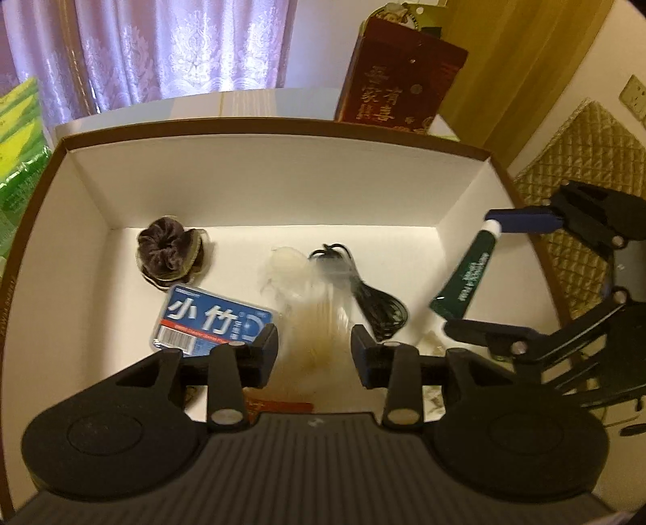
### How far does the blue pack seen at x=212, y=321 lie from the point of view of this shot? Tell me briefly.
The camera is separated from the blue pack seen at x=212, y=321 by 19.3 centimeters.

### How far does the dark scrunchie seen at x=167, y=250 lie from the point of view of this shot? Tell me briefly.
The camera is separated from the dark scrunchie seen at x=167, y=250 by 20.8 centimeters.

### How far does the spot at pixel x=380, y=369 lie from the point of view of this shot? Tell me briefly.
The camera is separated from the spot at pixel x=380, y=369 by 10.0 centimeters.

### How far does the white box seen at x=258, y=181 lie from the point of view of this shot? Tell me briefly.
The camera is separated from the white box seen at x=258, y=181 by 22.1 centimeters.

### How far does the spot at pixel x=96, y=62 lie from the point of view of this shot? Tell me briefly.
The camera is separated from the spot at pixel x=96, y=62 by 75.0 centimeters.

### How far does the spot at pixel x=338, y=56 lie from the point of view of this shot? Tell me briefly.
The camera is separated from the spot at pixel x=338, y=56 by 86.9 centimeters.

